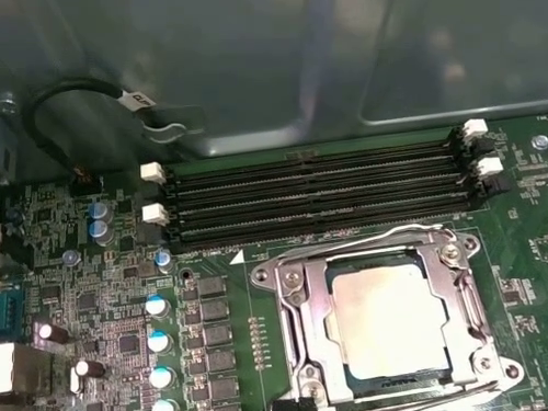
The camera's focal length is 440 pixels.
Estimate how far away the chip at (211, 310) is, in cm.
17.9
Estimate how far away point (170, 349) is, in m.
0.18
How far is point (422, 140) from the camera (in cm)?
21.1
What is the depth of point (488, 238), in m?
0.20
